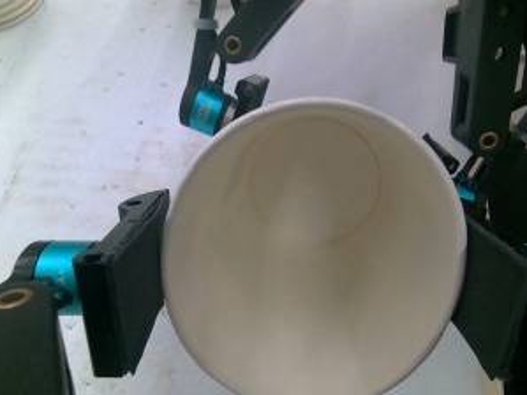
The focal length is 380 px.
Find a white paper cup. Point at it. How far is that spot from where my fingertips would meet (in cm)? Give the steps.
Where the fingertips would meet: at (297, 232), depth ≈ 11.2 cm
White paper cup: at (312, 258), depth ≈ 14.0 cm
Ahead = object depth - fingertip depth = 14.0 - 11.2 = 2.8 cm
Right of the fingertips ≈ 0.8 cm
Down from the fingertips ≈ 1.1 cm
Distance = sqrt(ahead^2 + right^2 + down^2) = sqrt(2.8^2 + 0.8^2 + 1.1^2) = 3.1 cm
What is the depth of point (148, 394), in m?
0.171
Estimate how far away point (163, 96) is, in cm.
24.5
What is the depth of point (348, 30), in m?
0.266
